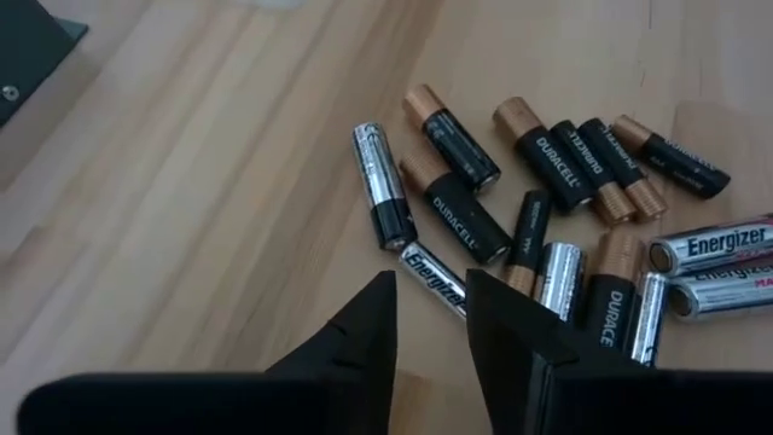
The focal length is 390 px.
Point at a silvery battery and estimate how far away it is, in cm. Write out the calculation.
Position in the image: (731, 291)
Edges: (719, 272), (723, 315)
Size in the image = √((723 − 719)² + (315 − 272)²) = 43 px
True size ≈ 1.3 cm
Distance = focal length × true size / size in the image = 390 × 1.3 / 43 = 11.8 cm
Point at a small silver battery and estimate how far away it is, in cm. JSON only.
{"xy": [441, 282], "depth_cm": 12.5}
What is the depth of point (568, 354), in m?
0.061
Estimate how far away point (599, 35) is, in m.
0.179
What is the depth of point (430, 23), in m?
0.186
